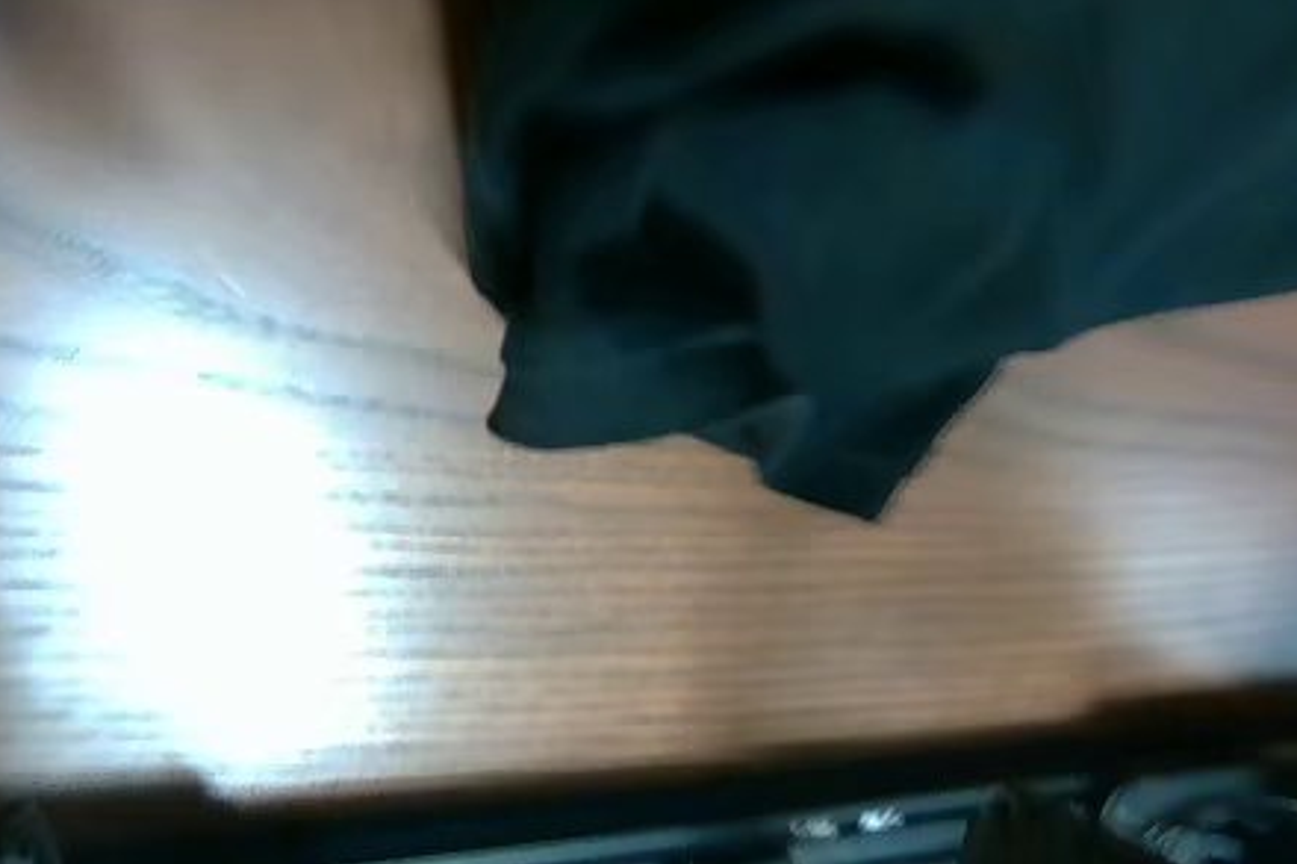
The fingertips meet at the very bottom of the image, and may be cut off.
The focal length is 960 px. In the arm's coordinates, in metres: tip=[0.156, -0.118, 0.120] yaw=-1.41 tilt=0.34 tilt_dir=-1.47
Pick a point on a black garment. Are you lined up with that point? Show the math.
Black garment: at (835, 178)
Spot straight below the gripper: (306, 400)
Offset right in the image ≈ 0.115 m
Offset up in the image ≈ 0.042 m
Image right, in the arm's axes = (cos(yaw), sin(yaw)) = (cos(-1.41), sin(-1.41)) = (0.160, -0.987)
Image up, in the arm's axes = (-sin(yaw), cos(yaw)) = (0.987, 0.160)
Move = offset right * image right + offset up * image up = 0.115 * (0.160, -0.987) + 0.042 * (0.987, 0.160) = (0.060, -0.107) m
Goal = tip + move = (0.156, -0.118) + (0.060, -0.107) = (0.216, -0.225) m
Length of the move = sqrt(0.060^2 + (-0.107)^2) = 0.123 m
Lined up (within 0.02 m)? 0.123 >= 0.02, so no
